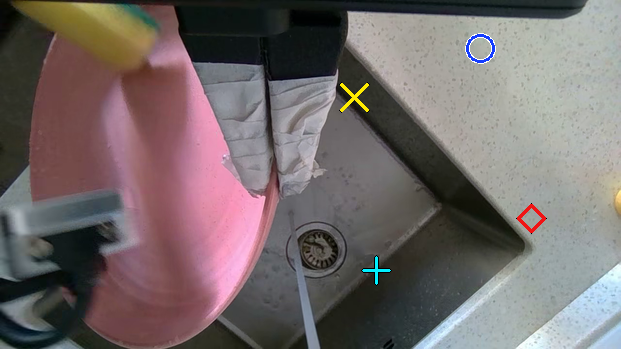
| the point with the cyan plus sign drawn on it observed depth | 65.3 cm |
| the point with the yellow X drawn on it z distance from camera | 53.3 cm |
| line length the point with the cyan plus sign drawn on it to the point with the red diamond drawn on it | 33.2 cm |
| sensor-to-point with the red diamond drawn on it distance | 39.3 cm |
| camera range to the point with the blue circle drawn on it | 34.6 cm |
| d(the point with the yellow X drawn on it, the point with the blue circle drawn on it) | 22.0 cm |
